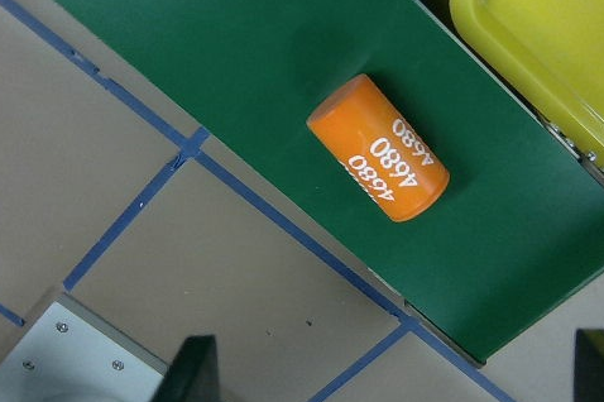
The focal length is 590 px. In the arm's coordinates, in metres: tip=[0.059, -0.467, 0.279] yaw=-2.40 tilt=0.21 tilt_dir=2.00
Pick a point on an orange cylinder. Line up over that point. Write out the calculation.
Orange cylinder: at (362, 128)
Going straight down, the gripper lands at: (389, 138)
Offset right in the picture ~ -0.015 m
Offset up in the picture ~ 0.007 m
Picture right, in the arm's axes = (cos(yaw), sin(yaw)) = (cos(-2.40), sin(-2.40)) = (-0.737, -0.675)
Picture up, in the arm's axes = (-sin(yaw), cos(yaw)) = (0.675, -0.737)
Move = offset right * picture right + offset up * picture up = -0.015 * (-0.737, -0.675) + 0.007 * (0.675, -0.737) = (0.016, 0.005) m
New position = tip + move = (0.059, -0.467) + (0.016, 0.005) = (0.075, -0.462) m
Distance to move = sqrt(0.016**2 + 0.005**2) = 0.017 m
Already lined up (within 0.02 m)? 0.017 < 0.02, so yes
